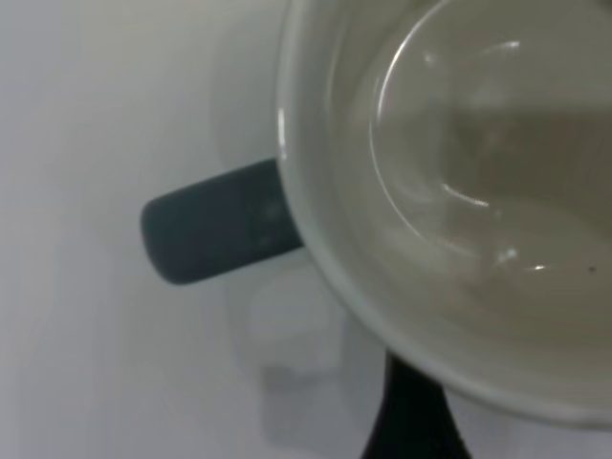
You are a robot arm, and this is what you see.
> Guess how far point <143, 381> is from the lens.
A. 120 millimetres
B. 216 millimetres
B
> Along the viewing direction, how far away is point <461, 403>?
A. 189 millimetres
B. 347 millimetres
A
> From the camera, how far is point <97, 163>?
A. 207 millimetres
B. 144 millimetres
A
